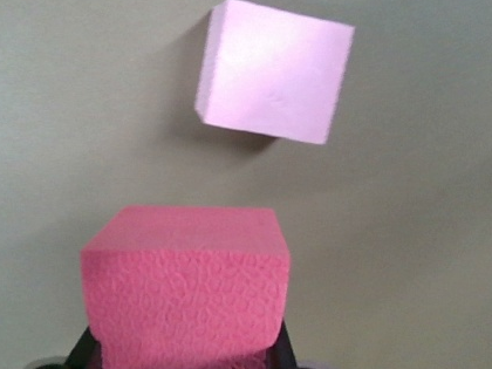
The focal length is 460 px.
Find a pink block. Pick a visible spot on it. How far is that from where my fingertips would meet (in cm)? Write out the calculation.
Where the fingertips would meet: pixel (188, 351), depth ~ 16.4 cm
Pink block: pixel (274, 63), depth ~ 21.8 cm
Ahead = object depth - fingertip depth = 21.8 - 16.4 = 5.4 cm
Right of the fingertips ~ 3.8 cm
Down from the fingertips ~ -11.8 cm
Distance = sqrt(ahead**2 + right**2 + down**2) = sqrt(5.4**2 + 3.8**2 + (-11.8)**2) = 13.5 cm
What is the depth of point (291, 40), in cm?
21.6
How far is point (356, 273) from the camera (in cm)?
32.8
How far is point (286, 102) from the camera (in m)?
0.224
